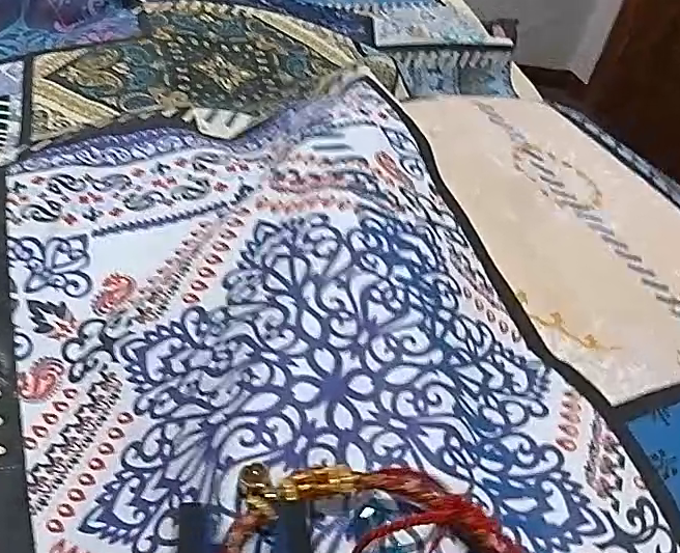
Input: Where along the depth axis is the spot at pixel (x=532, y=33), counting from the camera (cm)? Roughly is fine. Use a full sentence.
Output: The depth of the spot at pixel (x=532, y=33) is 198 cm.
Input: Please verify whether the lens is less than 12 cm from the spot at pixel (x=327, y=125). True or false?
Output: false
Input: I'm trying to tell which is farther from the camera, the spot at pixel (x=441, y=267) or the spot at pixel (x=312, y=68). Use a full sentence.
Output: Of the spot at pixel (x=441, y=267) and the spot at pixel (x=312, y=68), the one with the larger depth is the spot at pixel (x=312, y=68).
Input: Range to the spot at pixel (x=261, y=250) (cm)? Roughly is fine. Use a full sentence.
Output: Relative to the camera, the spot at pixel (x=261, y=250) sits at a depth of 19 cm.
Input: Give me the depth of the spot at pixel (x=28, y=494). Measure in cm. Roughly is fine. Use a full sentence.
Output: The estimated depth of the spot at pixel (x=28, y=494) from the camera is 15 cm.
